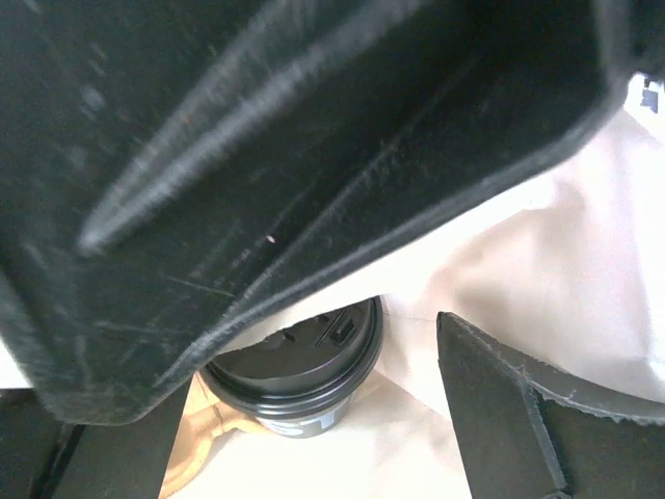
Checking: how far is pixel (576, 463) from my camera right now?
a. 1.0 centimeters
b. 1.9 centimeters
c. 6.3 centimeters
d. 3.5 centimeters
c.
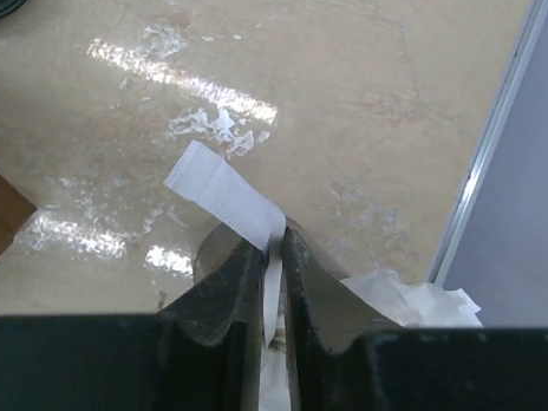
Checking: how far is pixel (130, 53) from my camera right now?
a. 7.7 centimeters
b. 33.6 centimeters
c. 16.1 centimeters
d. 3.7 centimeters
b.
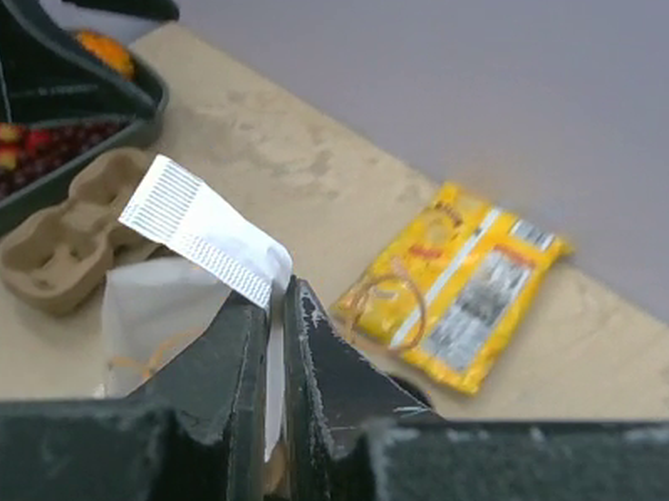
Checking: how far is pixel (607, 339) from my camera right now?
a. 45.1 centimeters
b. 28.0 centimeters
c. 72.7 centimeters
c.
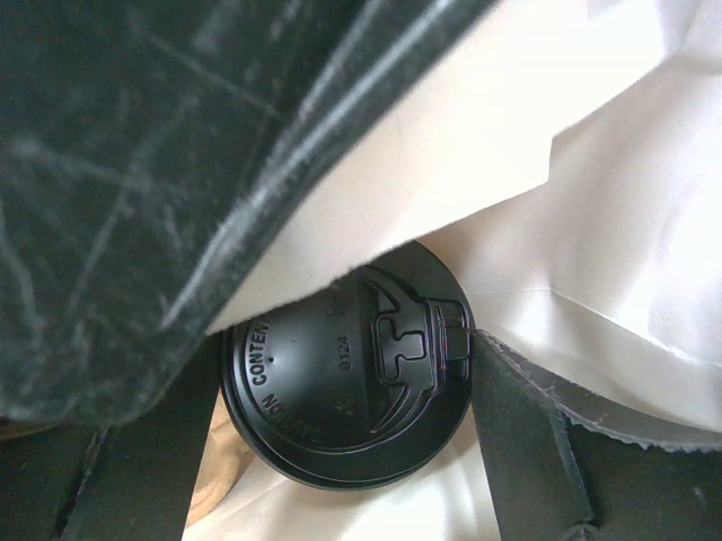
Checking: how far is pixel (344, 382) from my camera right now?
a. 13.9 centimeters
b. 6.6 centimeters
a.
